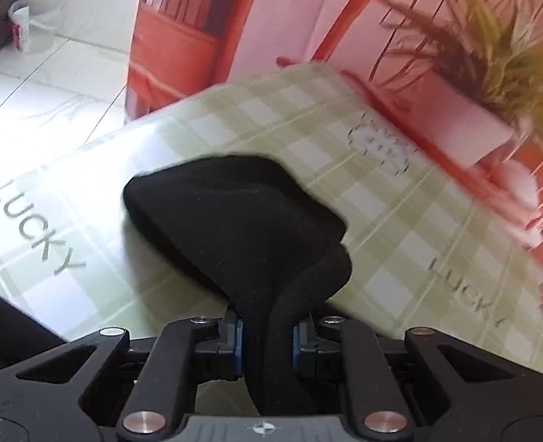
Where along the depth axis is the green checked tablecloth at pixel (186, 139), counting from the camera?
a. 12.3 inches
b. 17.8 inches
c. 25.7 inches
a
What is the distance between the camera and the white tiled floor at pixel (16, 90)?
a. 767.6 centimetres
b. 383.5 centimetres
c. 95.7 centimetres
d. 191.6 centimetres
c
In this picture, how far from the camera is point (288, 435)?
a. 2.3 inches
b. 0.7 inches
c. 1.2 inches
a
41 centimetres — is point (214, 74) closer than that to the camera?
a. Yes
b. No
b
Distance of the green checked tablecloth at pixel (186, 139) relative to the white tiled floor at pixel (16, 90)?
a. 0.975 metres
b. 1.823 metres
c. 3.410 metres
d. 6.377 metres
a
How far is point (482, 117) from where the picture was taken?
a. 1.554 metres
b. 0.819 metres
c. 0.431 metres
c
